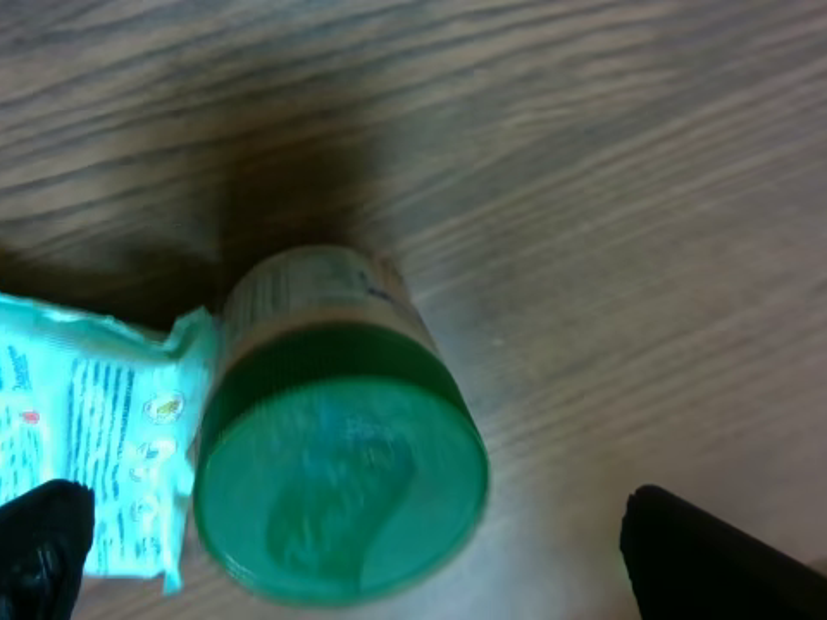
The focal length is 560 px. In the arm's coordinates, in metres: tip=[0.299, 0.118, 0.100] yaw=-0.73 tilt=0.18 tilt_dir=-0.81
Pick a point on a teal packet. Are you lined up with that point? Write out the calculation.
Teal packet: at (81, 386)
Spot straight below the gripper: (341, 438)
Error right in the image ≈ -0.067 m
Error up in the image ≈ -0.016 m (measured in the arm's xy plane; from this camera angle, the point appears above the landing spot)
Image right, in the arm's axes = (cos(yaw), sin(yaw)) = (cos(-0.73), sin(-0.73)) = (0.745, -0.667)
Image up, in the arm's axes = (-sin(yaw), cos(yaw)) = (0.667, 0.745)
Move = error right × image right + error up × image up = -0.067 × (0.745, -0.667) + (-0.016) × (0.667, 0.745) = (-0.061, 0.033) m
New position = tip + move = (0.299, 0.118) + (-0.061, 0.033) = (0.238, 0.151) m
Distance to move = √((-0.061)² + 0.033²) = 0.069 m
Lined up (within 0.02 m)? 0.069 ≥ 0.02, so no
